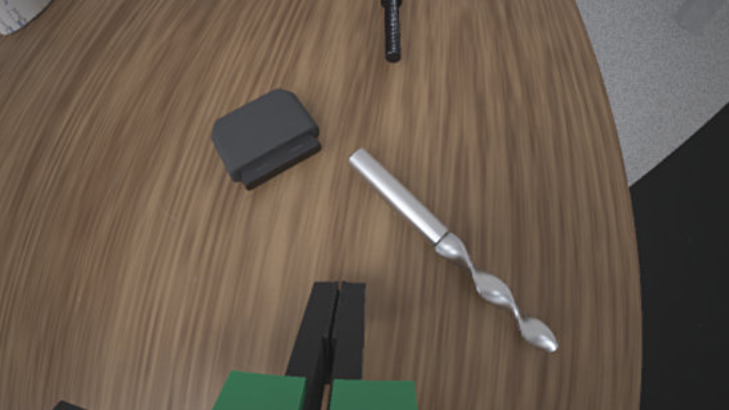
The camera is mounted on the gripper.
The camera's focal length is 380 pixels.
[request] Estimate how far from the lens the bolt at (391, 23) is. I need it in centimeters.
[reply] approximately 18 cm
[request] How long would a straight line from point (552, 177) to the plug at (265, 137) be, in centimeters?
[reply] approximately 13 cm
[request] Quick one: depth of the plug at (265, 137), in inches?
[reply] approximately 6 in
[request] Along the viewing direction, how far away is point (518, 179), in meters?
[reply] approximately 0.15 m
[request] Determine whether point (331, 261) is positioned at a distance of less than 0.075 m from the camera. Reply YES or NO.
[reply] NO
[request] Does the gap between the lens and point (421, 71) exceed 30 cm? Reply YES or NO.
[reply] NO
